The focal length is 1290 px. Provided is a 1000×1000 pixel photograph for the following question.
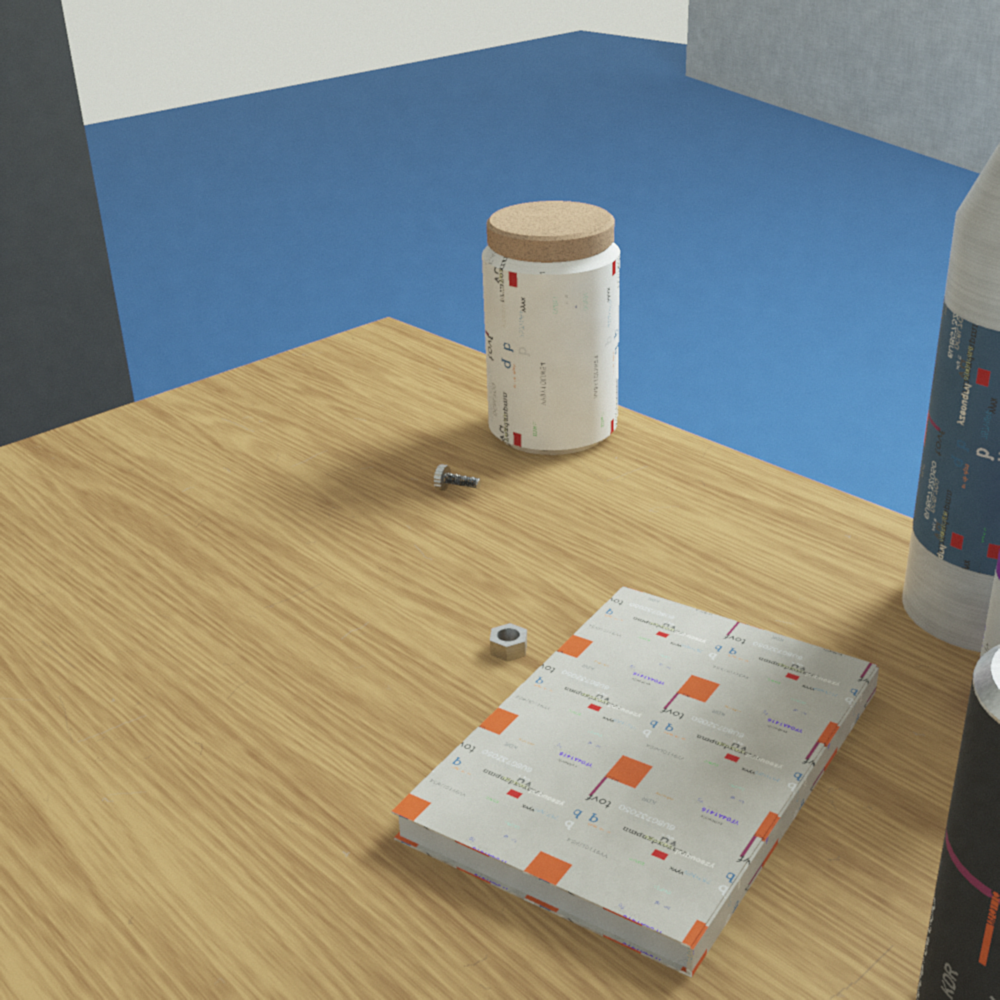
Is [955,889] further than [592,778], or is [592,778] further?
[592,778]

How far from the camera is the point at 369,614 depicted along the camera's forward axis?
62.0cm

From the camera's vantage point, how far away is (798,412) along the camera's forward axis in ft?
8.056

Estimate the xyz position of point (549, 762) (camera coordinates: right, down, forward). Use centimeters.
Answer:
(1.9, 10.1, 50.0)

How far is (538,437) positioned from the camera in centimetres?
75.2

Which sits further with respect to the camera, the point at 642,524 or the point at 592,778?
the point at 642,524

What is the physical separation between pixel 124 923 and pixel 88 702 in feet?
0.447

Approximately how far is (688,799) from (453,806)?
0.087 metres

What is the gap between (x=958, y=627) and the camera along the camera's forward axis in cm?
57.8

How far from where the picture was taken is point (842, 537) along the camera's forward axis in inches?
26.34

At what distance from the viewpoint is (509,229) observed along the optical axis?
71.1cm

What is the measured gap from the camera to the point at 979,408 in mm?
531

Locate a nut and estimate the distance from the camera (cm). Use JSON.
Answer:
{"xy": [508, 642], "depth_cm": 58.1}

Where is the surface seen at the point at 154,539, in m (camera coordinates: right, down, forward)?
(-0.184, 0.021, 0.690)

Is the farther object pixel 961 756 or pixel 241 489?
pixel 241 489

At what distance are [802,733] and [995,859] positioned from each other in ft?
0.536

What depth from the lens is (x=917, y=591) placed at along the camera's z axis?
59.3 centimetres

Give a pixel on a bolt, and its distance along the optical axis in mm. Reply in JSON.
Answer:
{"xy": [449, 478], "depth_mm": 722}

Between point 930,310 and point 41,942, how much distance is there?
9.068 ft
